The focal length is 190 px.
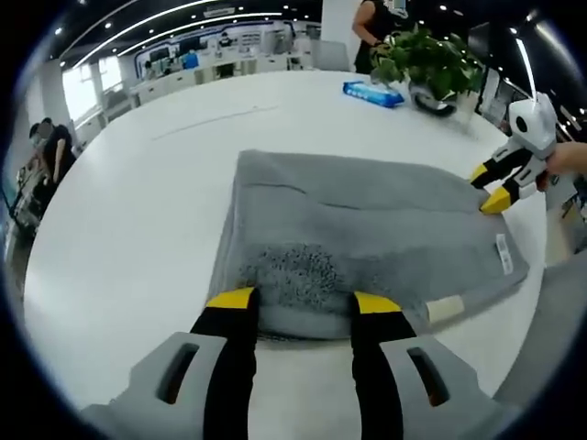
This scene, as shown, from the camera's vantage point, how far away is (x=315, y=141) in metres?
0.28

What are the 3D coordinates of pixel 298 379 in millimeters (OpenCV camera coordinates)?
(-2, 104, 89)

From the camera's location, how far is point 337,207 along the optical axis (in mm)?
155

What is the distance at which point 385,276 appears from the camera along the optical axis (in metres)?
0.12

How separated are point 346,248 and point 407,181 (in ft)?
0.35

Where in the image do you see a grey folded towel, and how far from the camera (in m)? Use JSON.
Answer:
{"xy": [367, 229], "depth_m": 0.141}

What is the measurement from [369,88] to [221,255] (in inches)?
22.24

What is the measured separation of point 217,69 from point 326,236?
10.537 feet

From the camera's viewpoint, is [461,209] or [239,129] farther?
[239,129]

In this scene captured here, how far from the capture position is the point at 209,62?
197.1 centimetres

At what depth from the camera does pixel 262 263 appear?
12.7 centimetres

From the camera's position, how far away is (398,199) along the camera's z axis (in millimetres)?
162

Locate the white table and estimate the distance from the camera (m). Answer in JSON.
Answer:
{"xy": [138, 211], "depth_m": 0.176}

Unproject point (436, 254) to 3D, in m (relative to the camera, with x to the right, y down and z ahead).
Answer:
(0.107, 0.032, 0.125)

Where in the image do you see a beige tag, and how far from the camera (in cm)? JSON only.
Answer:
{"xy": [445, 309], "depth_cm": 10.4}

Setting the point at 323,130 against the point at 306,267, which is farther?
the point at 323,130

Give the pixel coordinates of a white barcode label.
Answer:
(504, 255)

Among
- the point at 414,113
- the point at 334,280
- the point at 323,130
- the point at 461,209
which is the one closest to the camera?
the point at 334,280

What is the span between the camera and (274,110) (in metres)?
0.37

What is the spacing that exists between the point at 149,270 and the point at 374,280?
0.608 feet

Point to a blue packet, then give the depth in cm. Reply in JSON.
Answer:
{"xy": [373, 93], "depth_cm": 43.7}

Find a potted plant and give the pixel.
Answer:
[426, 60]

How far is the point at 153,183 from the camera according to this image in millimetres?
210
